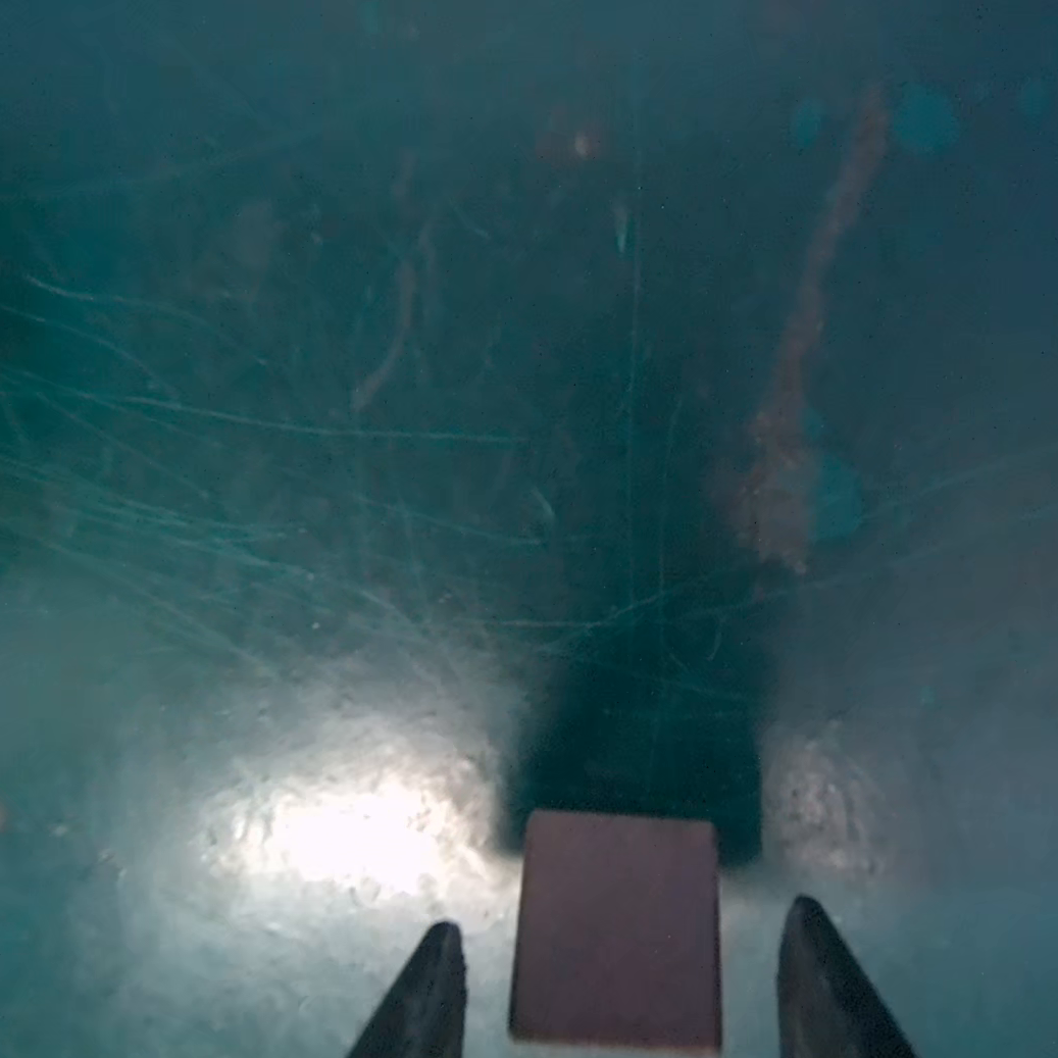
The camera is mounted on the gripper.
the dark reddish-brown cube located at 620,877 real width = 0.028 m
the dark reddish-brown cube located at 620,877 depth (from camera) = 0.101 m
